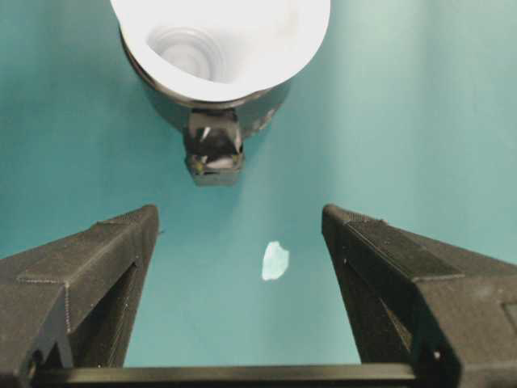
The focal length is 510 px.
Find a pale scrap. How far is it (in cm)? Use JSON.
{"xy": [275, 261], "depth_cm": 23.9}
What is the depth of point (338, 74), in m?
0.253
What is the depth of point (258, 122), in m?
0.228
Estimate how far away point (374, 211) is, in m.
0.243
